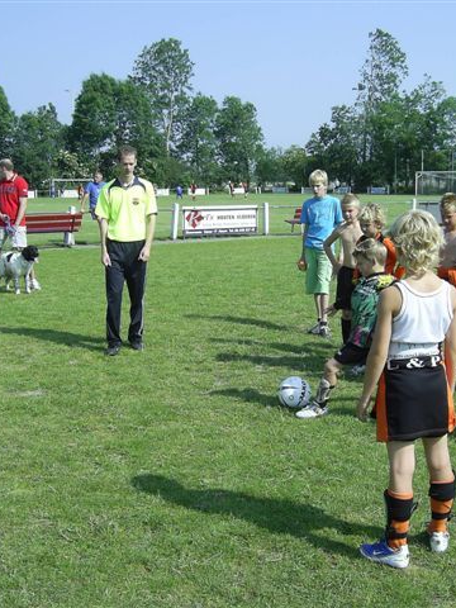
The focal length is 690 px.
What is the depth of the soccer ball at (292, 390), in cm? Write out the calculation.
Opposite edges: (277, 393), (311, 392)
Actual span ≈ 29.6 cm
Apparent span = √((311 − 277)² + (393 − 392)²) = 34 px
Distance = focal length × actual span ÷ apparent span = 690 × 29.6 ÷ 34 = 600.7 cm
